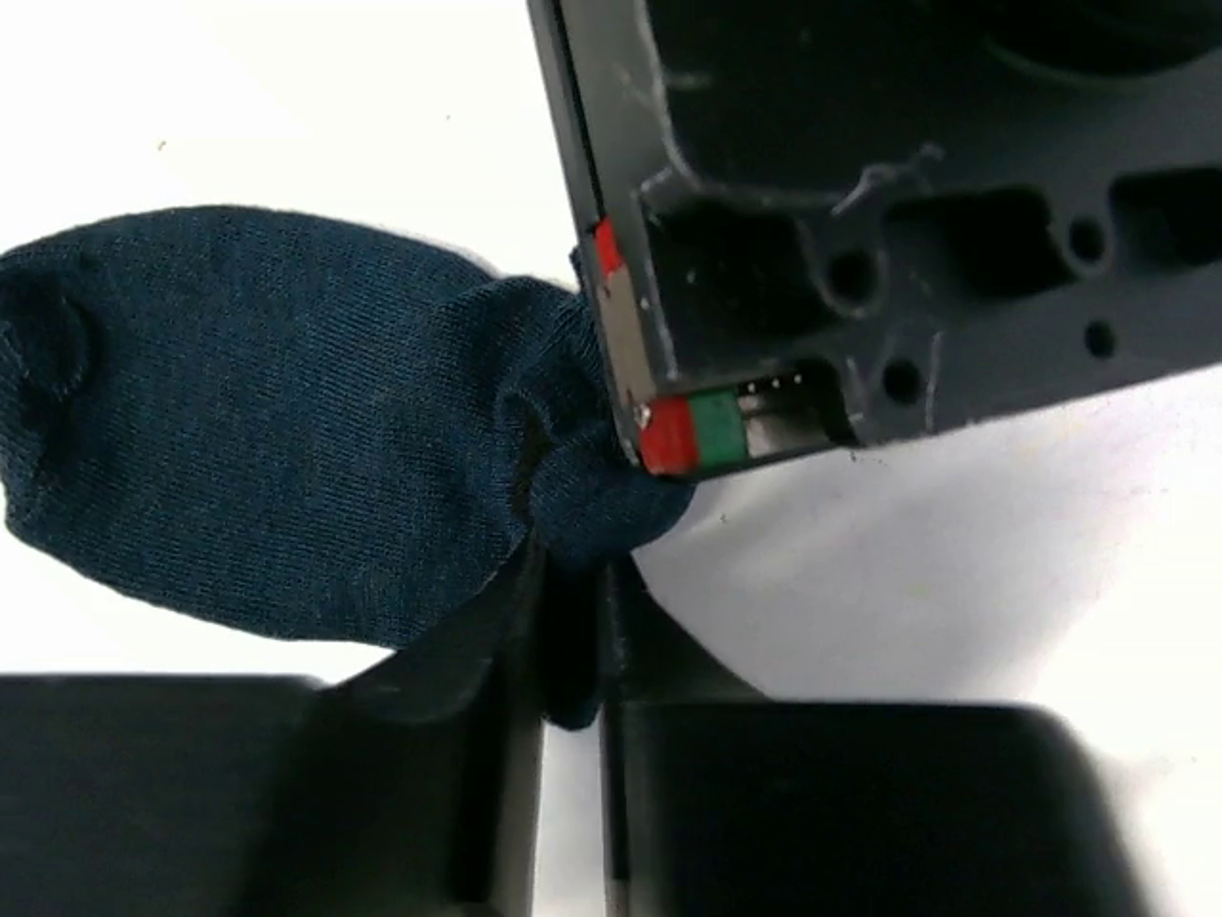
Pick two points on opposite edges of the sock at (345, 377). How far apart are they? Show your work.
Actual size ≈ 8.5 cm
Endpoints: (323, 639), (358, 226)
Apparent size = √((358 − 323)² + (639 − 226)²) = 414 px
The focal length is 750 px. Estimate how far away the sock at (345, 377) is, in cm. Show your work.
Distance from the camera = focal length × actual size / apparent size = 750 × 8.5 / 414 = 15.4 cm
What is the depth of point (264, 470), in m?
0.151
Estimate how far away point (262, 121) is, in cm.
15.8
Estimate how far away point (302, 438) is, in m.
0.151
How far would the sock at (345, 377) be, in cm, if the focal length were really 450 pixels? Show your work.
Distance from the camera = focal length × actual size / apparent size = 450 × 8.5 / 414 = 9.2 cm
